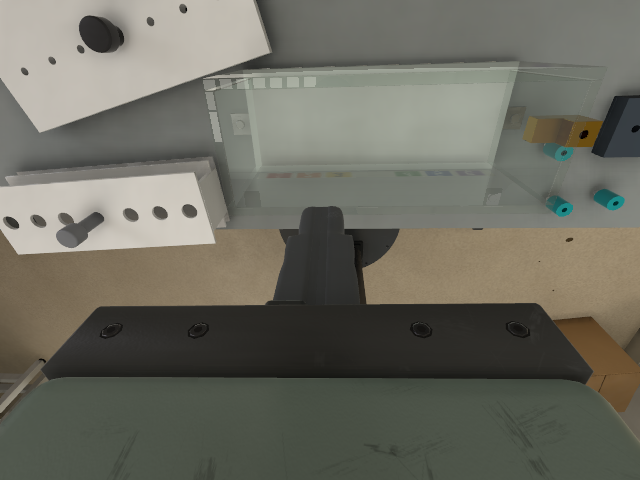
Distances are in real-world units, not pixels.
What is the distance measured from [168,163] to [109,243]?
0.402ft

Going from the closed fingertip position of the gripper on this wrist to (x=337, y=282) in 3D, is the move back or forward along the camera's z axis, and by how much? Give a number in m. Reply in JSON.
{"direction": "back", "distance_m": 0.059}

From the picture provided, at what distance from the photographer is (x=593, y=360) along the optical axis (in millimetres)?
1348

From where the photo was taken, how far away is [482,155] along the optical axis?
36.1 cm

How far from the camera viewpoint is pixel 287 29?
31.3 centimetres

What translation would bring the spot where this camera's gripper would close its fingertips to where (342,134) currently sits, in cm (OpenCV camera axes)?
(2.4, -11.1, 19.2)

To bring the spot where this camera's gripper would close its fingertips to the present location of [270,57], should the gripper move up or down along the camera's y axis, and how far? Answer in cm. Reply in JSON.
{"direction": "up", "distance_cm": 18.1}

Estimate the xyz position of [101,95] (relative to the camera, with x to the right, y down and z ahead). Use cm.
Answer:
(-23.1, -15.3, 33.2)

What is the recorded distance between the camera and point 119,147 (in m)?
0.382

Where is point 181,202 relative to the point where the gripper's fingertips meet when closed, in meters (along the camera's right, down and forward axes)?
(-0.155, -0.033, 0.185)

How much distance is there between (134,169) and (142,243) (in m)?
0.088

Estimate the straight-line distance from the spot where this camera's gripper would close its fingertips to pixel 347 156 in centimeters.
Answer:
22.5

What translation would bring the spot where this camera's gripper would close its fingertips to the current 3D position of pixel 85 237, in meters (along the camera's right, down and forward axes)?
(-0.250, 0.006, 0.169)

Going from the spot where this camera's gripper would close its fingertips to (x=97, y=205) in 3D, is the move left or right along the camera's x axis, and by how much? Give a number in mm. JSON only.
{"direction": "left", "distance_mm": 253}

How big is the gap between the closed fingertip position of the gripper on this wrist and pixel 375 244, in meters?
0.950

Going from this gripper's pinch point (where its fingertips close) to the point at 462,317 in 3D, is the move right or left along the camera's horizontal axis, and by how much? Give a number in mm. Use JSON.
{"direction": "right", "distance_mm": 31}

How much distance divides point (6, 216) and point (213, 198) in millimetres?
254

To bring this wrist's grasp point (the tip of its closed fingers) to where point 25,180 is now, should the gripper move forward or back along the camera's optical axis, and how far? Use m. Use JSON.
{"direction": "forward", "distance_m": 0.223}

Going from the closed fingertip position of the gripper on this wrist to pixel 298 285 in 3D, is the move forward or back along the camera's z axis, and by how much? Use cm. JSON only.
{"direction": "back", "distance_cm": 6.0}

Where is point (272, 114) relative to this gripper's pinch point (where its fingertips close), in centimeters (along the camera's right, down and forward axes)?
(-5.4, -13.0, 18.4)
